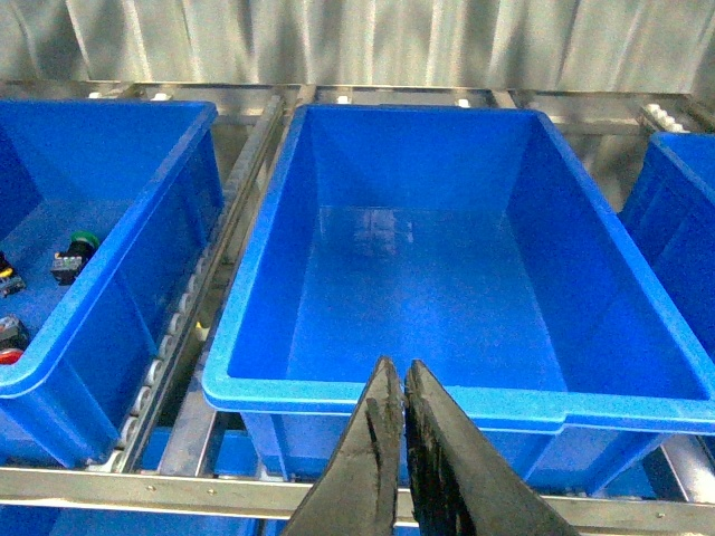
> Please say distance from gripper finger tip until the box at x=447, y=395. Measure in centimetres. Format: JSON
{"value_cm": 2.0}
